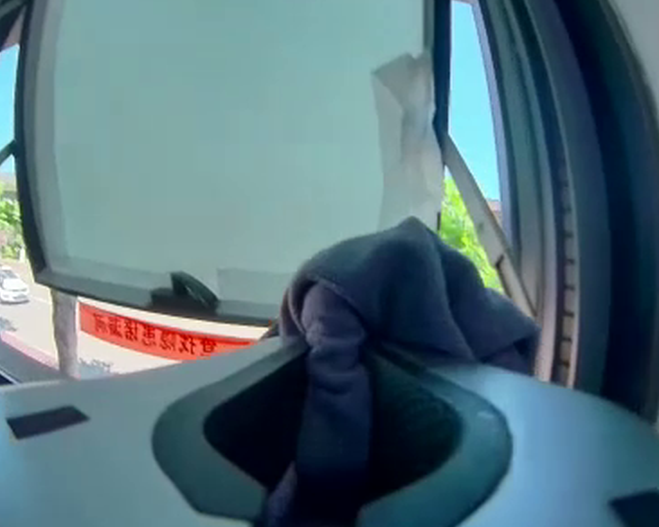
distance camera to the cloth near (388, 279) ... 0.089 metres
